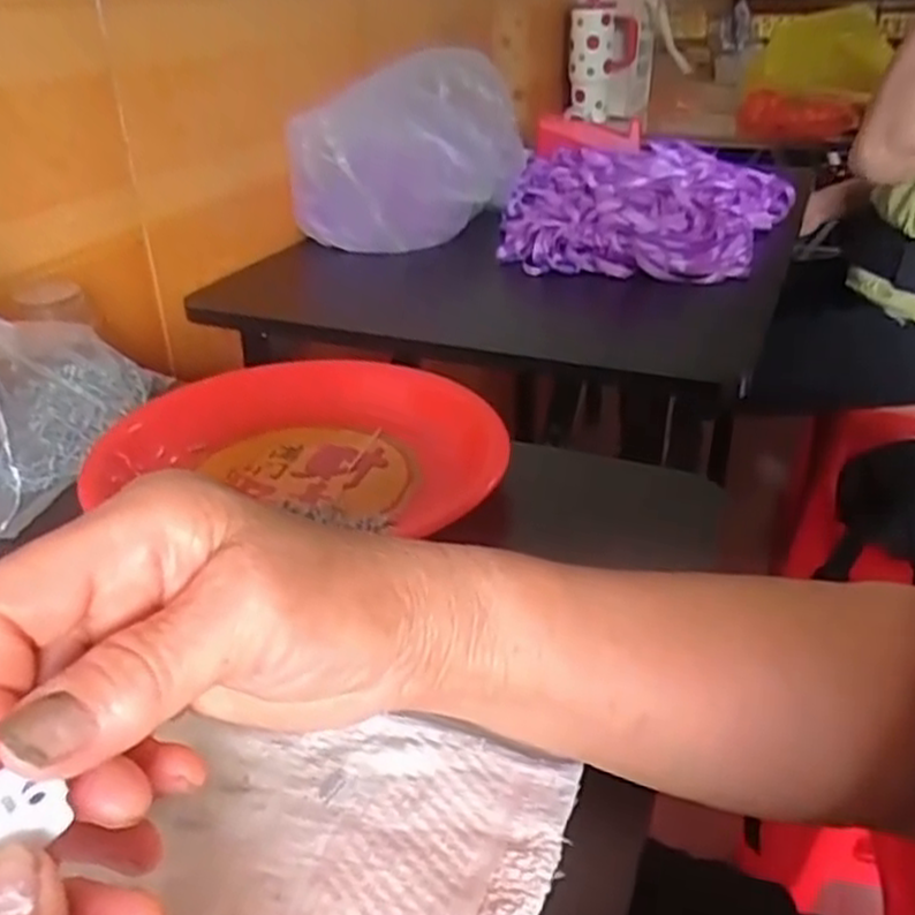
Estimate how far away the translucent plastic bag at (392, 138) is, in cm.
87.8
